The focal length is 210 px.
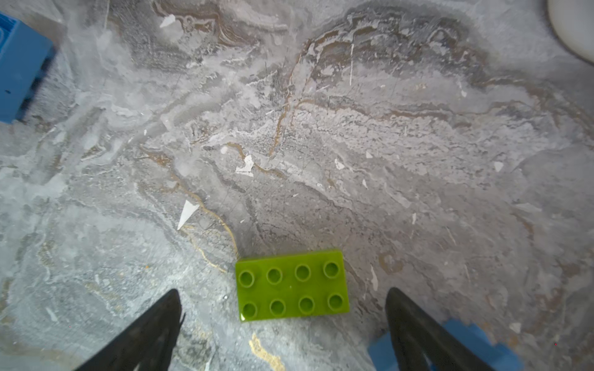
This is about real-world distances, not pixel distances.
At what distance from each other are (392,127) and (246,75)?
108 mm

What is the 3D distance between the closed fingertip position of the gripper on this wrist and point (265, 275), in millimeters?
29

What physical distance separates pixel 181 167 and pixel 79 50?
12.7cm

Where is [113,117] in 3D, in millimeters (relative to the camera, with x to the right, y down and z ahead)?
(-129, -46, 156)

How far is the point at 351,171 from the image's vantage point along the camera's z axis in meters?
0.14

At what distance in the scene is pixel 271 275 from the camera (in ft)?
0.40

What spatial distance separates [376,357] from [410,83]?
6.25 inches

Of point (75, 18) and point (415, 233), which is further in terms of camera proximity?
point (75, 18)

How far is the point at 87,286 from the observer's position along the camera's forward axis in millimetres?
144

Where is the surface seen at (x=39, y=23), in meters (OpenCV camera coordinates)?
(-0.202, -0.123, 0.170)

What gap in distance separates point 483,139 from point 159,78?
22.8 centimetres

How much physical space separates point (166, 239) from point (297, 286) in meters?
0.09

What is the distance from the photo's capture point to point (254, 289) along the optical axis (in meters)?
0.12

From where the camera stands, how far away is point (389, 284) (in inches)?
5.07

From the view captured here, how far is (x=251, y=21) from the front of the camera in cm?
15.4

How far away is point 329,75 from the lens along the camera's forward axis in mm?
145

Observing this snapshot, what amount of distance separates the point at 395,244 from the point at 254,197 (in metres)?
0.10

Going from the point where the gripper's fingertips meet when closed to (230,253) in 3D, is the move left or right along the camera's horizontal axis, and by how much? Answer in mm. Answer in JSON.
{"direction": "left", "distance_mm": 37}

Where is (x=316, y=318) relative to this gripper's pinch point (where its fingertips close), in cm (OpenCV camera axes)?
(1.9, 2.9, 3.6)

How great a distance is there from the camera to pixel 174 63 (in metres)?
0.16

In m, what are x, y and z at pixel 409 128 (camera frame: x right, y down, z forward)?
(0.083, -0.034, 0.137)

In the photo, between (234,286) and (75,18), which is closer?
(234,286)

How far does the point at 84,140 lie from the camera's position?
15.6 cm

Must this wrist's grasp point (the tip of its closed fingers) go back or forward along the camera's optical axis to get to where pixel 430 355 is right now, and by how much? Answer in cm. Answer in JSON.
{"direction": "back", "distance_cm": 2.8}

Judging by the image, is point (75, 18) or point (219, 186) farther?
point (75, 18)
